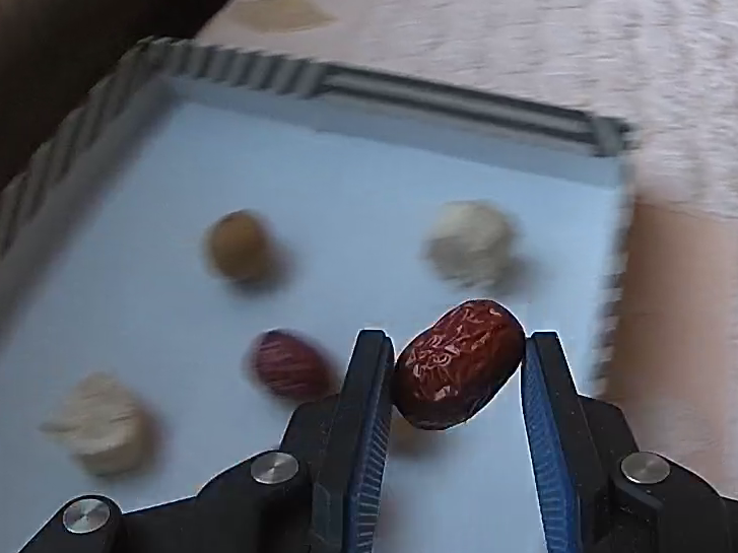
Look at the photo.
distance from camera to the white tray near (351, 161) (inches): 10.2
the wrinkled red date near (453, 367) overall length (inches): 1.1
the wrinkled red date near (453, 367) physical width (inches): 0.7
